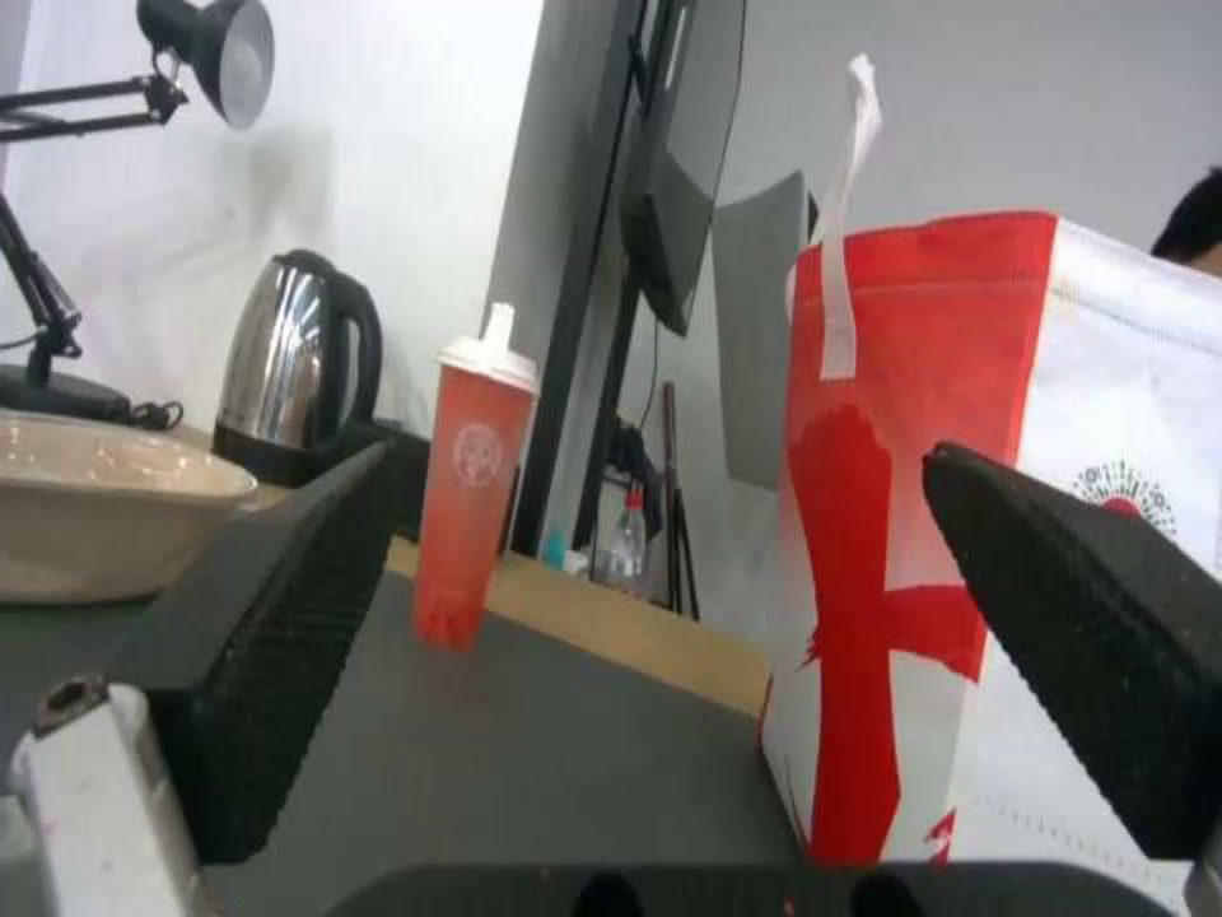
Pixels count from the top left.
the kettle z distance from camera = 31.8 inches.
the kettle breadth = 7.7 inches.
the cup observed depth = 19.0 inches.
